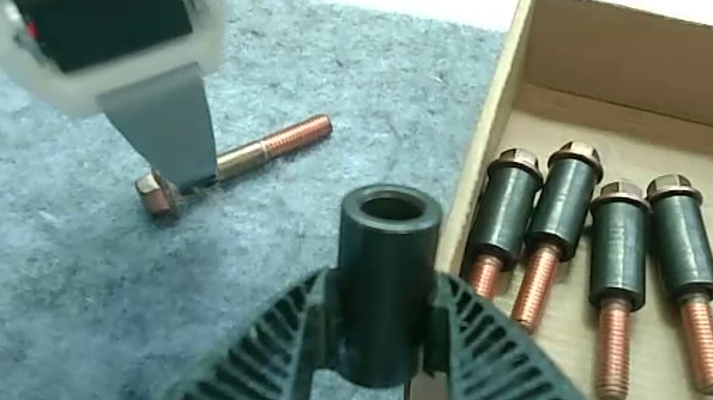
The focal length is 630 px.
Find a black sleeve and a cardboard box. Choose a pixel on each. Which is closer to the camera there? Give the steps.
Black sleeve: at (389, 238), depth ≈ 11.3 cm
Cardboard box: at (653, 54), depth ≈ 24.9 cm
Depths: 11.3 < 24.9
Closer: black sleeve
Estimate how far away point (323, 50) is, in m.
0.288
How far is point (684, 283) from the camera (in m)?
0.205
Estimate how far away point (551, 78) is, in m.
0.272
